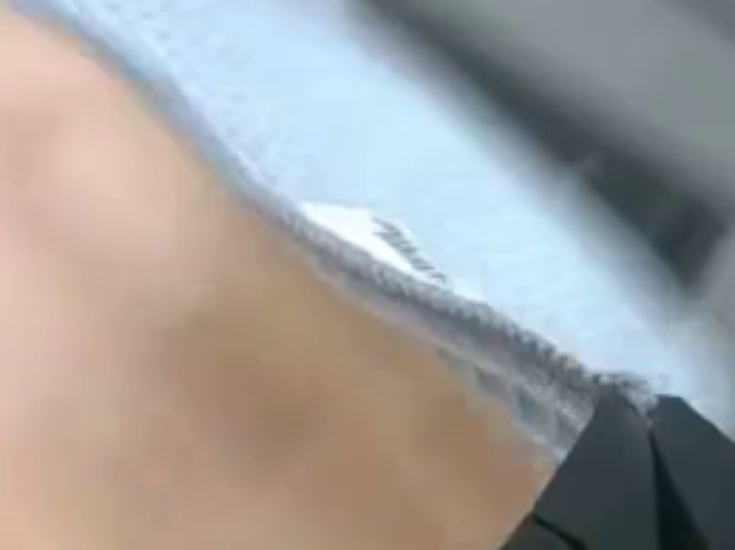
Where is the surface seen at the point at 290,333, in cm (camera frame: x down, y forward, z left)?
(2.9, 47.0, 3.5)

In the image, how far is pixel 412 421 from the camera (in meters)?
0.44

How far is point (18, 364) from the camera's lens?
459 mm

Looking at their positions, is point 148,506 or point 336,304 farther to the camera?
point 336,304

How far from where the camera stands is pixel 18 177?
52.5 centimetres

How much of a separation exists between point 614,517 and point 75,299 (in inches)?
17.22

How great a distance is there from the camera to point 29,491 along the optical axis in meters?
0.42

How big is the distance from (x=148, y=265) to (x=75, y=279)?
3.5cm

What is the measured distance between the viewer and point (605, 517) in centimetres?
7.3

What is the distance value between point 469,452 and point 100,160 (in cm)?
25.9

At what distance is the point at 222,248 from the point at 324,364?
0.09m

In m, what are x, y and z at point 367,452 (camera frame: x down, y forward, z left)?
(0.082, 0.433, -0.002)

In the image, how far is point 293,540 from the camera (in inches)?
16.14

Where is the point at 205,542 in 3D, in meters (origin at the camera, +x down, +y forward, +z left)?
(0.114, 0.410, 0.066)

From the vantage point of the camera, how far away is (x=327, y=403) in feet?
1.47

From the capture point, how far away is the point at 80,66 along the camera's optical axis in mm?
574

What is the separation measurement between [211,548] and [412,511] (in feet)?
0.28

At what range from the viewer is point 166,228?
506 mm

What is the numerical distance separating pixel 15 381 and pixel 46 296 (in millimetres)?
47
